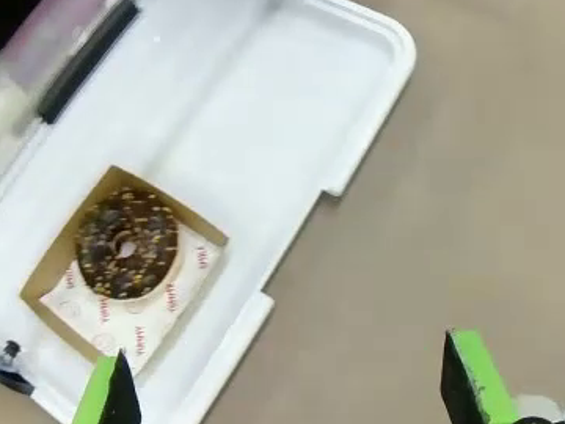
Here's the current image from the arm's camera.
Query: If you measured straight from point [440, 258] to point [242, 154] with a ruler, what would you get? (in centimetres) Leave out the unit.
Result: 19.3
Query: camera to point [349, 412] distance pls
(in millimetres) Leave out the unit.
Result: 427
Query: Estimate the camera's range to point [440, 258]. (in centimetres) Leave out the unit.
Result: 45.9
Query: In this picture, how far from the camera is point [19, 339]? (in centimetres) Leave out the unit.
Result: 45.6
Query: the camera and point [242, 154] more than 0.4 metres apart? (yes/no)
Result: Yes.
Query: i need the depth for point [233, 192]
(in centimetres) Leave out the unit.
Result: 48.7
